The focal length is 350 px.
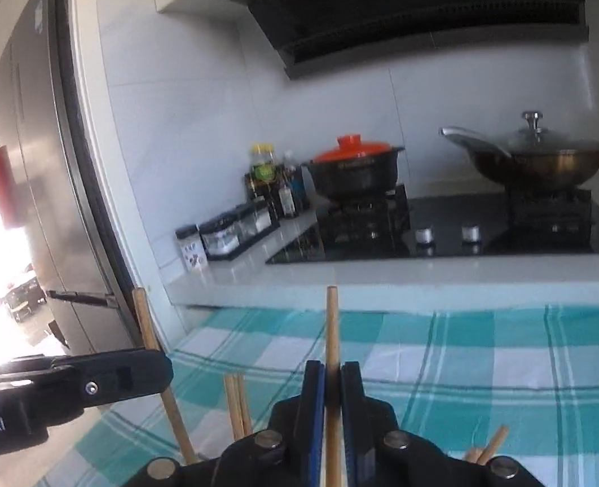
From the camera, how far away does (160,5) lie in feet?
2.46

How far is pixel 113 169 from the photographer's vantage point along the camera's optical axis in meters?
0.68

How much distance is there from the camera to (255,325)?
24.00 inches

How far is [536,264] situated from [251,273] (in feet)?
1.79

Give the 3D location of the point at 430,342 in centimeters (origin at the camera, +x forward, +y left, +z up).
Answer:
(44.0, -17.9, -13.4)

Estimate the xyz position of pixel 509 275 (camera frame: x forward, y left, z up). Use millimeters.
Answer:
(446, -310, -42)

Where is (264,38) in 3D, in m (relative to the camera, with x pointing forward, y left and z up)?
(1.057, 0.134, 0.717)

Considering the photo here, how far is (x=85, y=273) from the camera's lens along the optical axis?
0.90 metres

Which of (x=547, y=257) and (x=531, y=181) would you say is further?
(x=531, y=181)

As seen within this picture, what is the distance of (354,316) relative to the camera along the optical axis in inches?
21.81

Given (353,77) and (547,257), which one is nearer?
(547,257)

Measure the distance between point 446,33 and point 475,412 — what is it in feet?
2.87

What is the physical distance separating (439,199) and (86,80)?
0.94m

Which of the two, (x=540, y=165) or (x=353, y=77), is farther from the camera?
(x=353, y=77)

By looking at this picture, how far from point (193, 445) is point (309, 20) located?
98.3 cm

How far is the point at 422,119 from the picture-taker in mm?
934

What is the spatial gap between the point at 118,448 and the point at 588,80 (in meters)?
1.32

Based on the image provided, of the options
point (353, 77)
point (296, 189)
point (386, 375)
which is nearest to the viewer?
point (386, 375)

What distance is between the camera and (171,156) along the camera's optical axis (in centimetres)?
83.8

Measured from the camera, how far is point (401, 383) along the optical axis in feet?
1.26

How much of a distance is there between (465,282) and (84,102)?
2.729ft

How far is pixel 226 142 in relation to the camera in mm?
1030

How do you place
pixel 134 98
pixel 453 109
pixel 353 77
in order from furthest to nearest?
pixel 353 77, pixel 453 109, pixel 134 98
